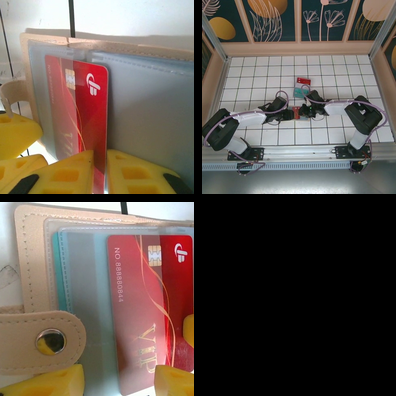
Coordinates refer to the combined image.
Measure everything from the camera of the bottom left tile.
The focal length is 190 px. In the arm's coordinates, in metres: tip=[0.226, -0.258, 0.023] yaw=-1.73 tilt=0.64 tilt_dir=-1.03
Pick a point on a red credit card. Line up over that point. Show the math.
Red credit card: at (155, 312)
Where the gripper would land: (112, 368)
Gap right in the picture ≈ 0.025 m
Gap up in the picture ≈ 0.029 m
Picture right, in the arm's axes = (cos(yaw), sin(yaw)) = (cos(-1.73), sin(-1.73)) = (-0.159, -0.987)
Picture up, in the arm's axes = (-sin(yaw), cos(yaw)) = (0.987, -0.159)
Move = gap right × picture right + gap up × picture up = 0.025 × (-0.159, -0.987) + 0.029 × (0.987, -0.159) = (0.025, -0.029) m
Target = tip + move = (0.226, -0.258) + (0.025, -0.029) = (0.251, -0.287) m
Length of the move = √(0.025² + (-0.029)²) = 0.038 m
Lined up before the move (within 0.02 m)? 0.038 ≥ 0.02, so no
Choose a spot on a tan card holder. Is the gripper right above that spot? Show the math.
Tan card holder: at (30, 259)
Where the gripper would land: (112, 368)
Gap right in the picture ≈ -0.037 m
Gap up in the picture ≈ 0.055 m
Picture right, in the arm's axes = (cos(yaw), sin(yaw)) = (cos(-1.73), sin(-1.73)) = (-0.159, -0.987)
Picture up, in the arm's axes = (-sin(yaw), cos(yaw)) = (0.987, -0.159)
Move = gap right × picture right + gap up × picture up = -0.037 × (-0.159, -0.987) + 0.055 × (0.987, -0.159) = (0.060, 0.028) m
Target = tip + move = (0.226, -0.258) + (0.060, 0.028) = (0.286, -0.230) m
Length of the move = √(0.060² + 0.028²) = 0.066 m
Lined up (within 0.02 m)? 0.066 ≥ 0.02, so no
